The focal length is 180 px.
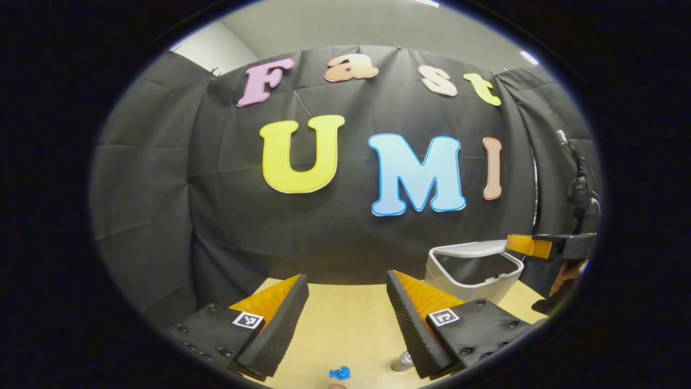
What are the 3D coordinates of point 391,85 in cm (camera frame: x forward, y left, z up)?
(56.5, -20.2, 55.1)

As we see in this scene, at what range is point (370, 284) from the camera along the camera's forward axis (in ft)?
2.171

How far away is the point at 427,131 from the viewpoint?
559mm

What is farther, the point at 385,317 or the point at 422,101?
the point at 422,101

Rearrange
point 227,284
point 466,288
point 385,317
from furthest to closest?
point 227,284, point 385,317, point 466,288

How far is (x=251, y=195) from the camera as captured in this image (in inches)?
24.83

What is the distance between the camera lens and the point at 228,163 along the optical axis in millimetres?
623

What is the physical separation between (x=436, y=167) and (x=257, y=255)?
84.2cm

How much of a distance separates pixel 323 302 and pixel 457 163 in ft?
2.575

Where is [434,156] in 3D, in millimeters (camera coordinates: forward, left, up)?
(565, -336, 178)

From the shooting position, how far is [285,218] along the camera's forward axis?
63.3 centimetres

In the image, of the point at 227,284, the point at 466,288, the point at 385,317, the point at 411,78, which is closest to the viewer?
the point at 466,288

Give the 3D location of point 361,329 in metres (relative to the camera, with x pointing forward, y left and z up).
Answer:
(0.396, -0.054, -0.471)

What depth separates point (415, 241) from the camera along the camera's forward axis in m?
0.627

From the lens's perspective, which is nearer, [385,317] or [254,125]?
[385,317]

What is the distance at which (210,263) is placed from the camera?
66.0 cm

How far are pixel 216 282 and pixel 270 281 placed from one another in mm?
373

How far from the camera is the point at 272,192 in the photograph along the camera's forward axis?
629 millimetres

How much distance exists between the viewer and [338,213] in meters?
0.629

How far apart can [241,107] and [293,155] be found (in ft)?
1.468

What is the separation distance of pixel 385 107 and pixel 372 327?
91.1 centimetres

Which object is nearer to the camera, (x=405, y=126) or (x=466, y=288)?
(x=466, y=288)

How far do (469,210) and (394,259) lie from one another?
1.213 ft
